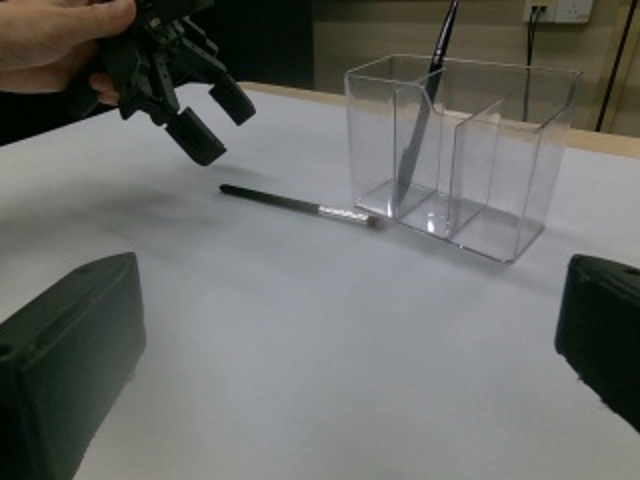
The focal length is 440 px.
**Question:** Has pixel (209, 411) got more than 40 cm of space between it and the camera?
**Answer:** No.

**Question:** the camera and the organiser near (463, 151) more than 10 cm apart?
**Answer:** Yes.

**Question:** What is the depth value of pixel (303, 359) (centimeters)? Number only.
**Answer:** 22.0

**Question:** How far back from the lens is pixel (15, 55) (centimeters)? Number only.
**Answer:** 27.6

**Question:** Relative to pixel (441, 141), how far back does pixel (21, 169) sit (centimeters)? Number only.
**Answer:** 20.8

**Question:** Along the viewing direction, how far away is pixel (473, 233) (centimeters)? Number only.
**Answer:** 27.0

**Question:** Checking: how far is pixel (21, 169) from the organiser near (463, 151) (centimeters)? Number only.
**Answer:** 46.1

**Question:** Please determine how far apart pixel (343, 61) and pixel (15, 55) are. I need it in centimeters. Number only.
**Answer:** 159.9

